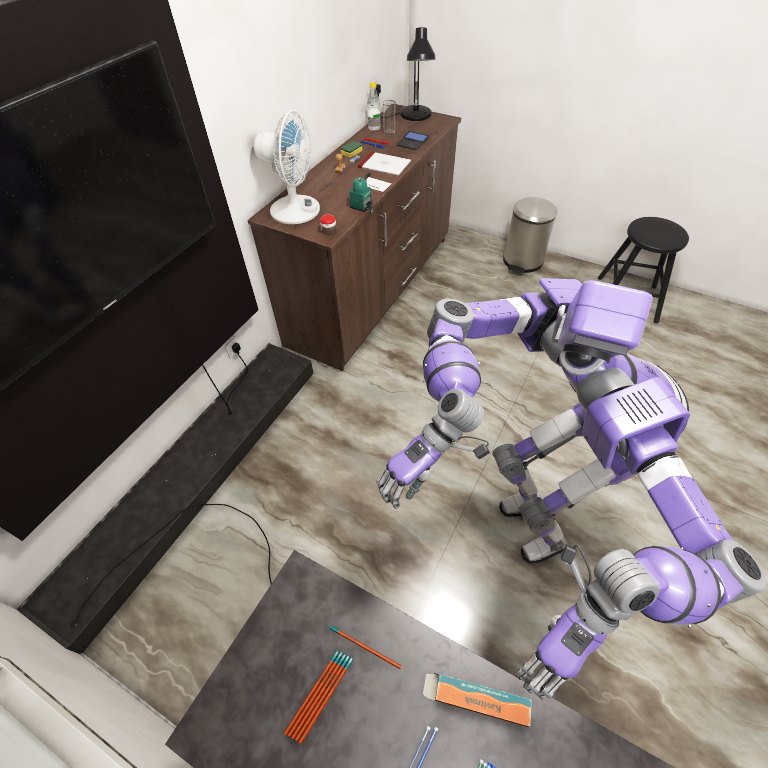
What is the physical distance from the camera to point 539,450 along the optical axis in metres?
1.654

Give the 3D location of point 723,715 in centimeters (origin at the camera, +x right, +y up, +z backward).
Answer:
(110.3, -107.7, -159.7)

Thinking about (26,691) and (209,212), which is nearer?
(26,691)

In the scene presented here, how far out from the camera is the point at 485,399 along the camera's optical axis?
2.422m

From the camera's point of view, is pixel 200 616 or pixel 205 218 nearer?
pixel 205 218

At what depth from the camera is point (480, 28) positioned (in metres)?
2.484

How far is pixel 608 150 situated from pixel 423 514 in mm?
2113

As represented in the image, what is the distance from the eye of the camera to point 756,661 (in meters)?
1.691

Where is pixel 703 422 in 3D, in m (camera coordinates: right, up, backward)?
(1.501, -0.181, -2.311)

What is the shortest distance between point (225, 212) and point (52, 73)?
0.707m

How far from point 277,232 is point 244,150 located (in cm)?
32.3

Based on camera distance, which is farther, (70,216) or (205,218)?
(205,218)

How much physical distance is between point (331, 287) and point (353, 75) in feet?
3.584

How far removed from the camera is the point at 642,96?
7.720ft

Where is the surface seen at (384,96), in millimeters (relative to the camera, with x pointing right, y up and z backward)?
(3, 1564, -2675)

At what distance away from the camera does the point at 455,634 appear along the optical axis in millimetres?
1764

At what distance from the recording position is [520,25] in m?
2.393

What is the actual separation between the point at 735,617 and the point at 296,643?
164.7cm

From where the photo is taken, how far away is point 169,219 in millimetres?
1555

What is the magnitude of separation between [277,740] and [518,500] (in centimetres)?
132.1

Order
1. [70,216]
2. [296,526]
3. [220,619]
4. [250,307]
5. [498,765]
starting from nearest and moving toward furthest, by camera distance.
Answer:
[498,765] < [70,216] < [220,619] < [296,526] < [250,307]

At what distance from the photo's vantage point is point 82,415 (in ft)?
5.315

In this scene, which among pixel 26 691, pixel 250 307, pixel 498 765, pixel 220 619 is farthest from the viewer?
pixel 250 307
